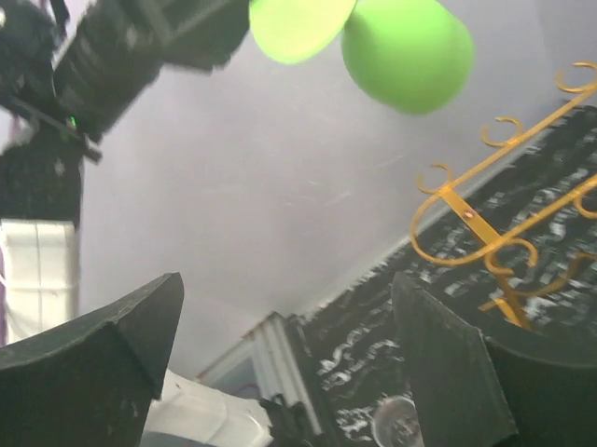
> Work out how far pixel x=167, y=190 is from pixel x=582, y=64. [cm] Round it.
75
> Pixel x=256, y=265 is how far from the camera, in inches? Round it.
32
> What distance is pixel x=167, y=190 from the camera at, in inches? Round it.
27
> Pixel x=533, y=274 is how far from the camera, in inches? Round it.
25
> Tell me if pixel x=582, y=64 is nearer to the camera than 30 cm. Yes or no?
no
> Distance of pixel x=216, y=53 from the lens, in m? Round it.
0.27
